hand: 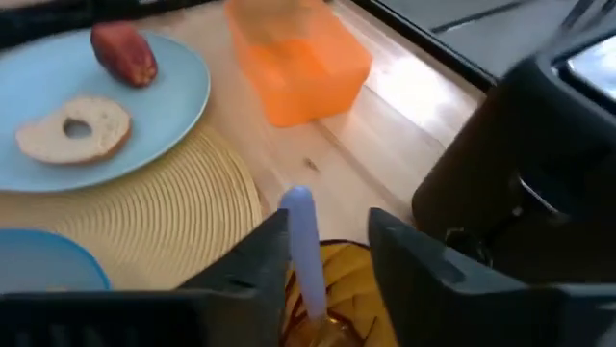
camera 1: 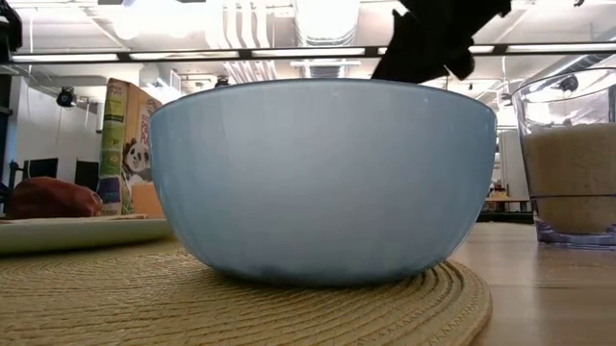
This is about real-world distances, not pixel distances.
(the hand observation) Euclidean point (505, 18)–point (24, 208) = 110 in
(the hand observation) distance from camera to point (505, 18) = 87 in
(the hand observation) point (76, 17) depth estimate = 18 in
